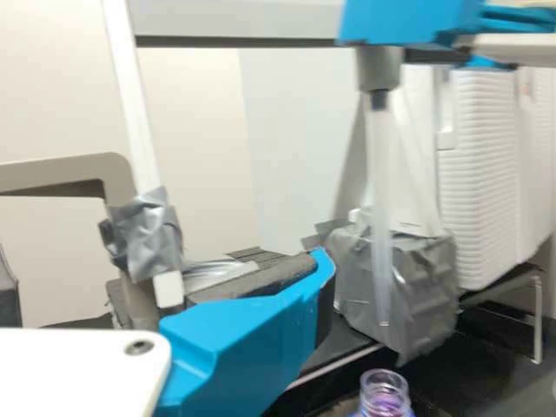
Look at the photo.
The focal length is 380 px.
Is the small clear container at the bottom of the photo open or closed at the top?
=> The small clear container is open at the top.
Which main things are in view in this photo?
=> Blue and grey mechanical parts, silver tape, a clear tube, a small container, a ribbed white object and a wall
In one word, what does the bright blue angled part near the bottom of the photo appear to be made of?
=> Plastic
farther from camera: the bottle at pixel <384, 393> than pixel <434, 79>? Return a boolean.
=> false
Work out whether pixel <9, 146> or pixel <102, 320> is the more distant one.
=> pixel <102, 320>
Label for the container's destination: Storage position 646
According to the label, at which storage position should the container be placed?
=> Storage position 646
